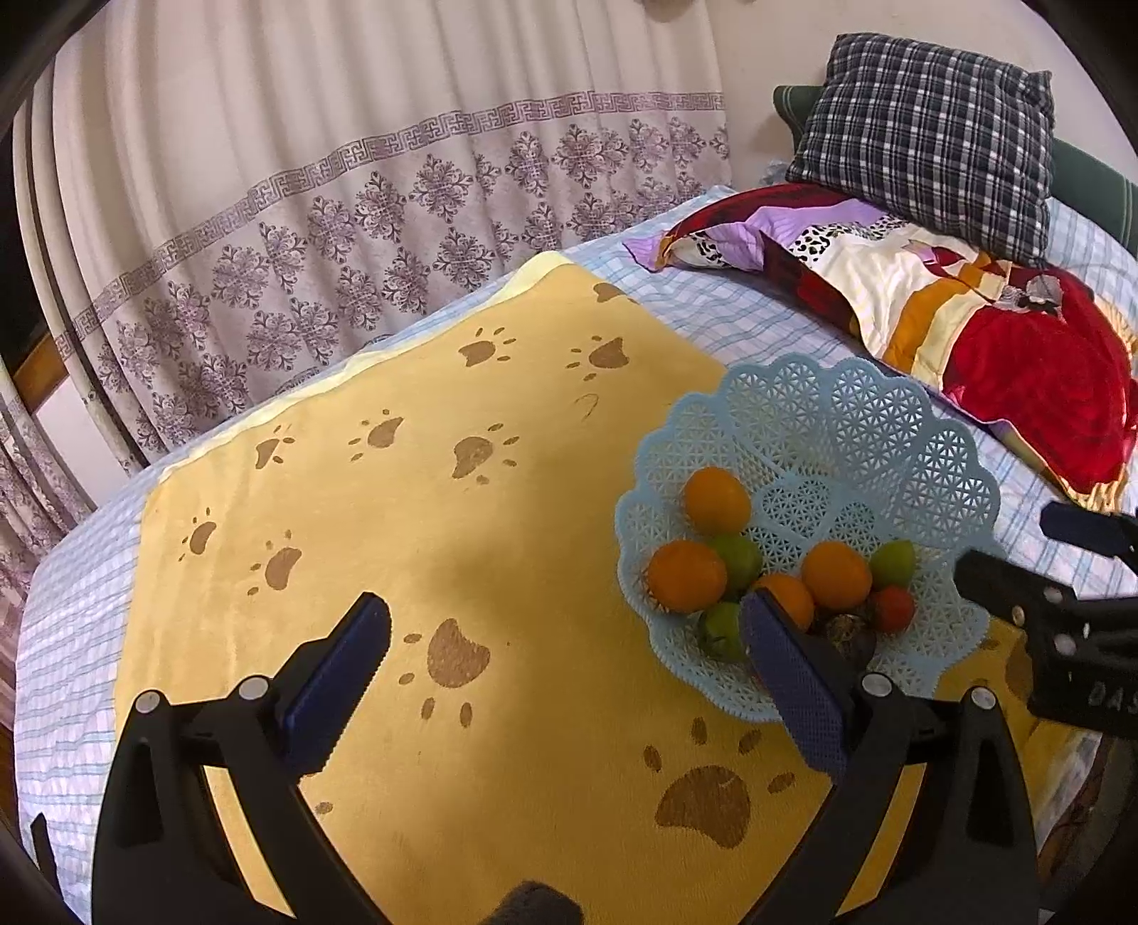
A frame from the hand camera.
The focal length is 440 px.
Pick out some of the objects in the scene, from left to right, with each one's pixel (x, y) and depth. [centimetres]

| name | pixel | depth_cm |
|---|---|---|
| yellow paw print blanket | [520, 721] | 19.8 |
| orange fruit | [683, 575] | 19.3 |
| orange fruit | [716, 503] | 22.8 |
| green fruit | [718, 628] | 18.0 |
| green fruit | [742, 559] | 20.9 |
| orange fruit | [792, 595] | 18.3 |
| orange fruit | [836, 575] | 18.3 |
| blue plastic fruit basket | [851, 452] | 23.5 |
| dark purple fruit | [852, 636] | 16.1 |
| red fruit | [892, 608] | 16.2 |
| green fruit | [893, 563] | 17.7 |

